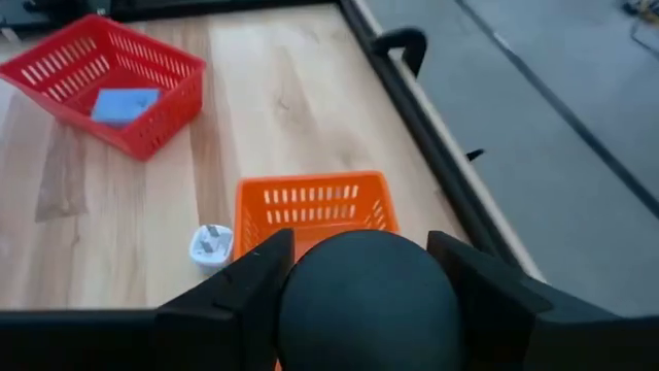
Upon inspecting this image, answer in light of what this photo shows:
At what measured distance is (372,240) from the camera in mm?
84

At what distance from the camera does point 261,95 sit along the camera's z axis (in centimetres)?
38.2

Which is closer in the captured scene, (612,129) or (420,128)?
(420,128)

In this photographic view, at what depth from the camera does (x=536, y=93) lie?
1823mm

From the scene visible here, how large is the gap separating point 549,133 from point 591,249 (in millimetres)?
624

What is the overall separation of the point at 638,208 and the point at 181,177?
72.93 inches

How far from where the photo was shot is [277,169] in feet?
1.07

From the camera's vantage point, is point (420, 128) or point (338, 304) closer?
point (338, 304)

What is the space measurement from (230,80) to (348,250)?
361 mm

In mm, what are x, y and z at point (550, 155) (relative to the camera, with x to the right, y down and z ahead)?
(1042, -157, 1574)

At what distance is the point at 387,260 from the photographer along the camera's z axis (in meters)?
0.08

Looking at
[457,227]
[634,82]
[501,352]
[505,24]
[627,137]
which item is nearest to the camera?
[501,352]

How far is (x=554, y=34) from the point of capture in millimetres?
2151

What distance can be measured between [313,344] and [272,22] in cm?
48.0

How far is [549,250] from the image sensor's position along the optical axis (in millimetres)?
1295

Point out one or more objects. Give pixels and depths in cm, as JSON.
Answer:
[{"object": "blue block", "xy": [123, 105], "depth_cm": 31.4}]

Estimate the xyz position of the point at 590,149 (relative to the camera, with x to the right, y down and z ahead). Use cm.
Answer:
(126.4, -18.6, 161.2)

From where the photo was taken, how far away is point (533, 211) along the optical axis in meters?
1.39
